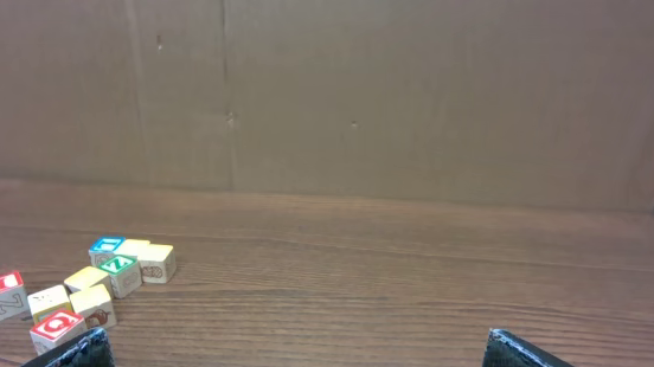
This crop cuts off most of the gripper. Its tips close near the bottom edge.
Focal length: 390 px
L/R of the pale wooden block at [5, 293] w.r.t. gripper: left
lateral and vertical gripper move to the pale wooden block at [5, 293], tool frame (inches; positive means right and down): (-10.8, 5.9)
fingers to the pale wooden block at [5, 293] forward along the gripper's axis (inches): 8.6
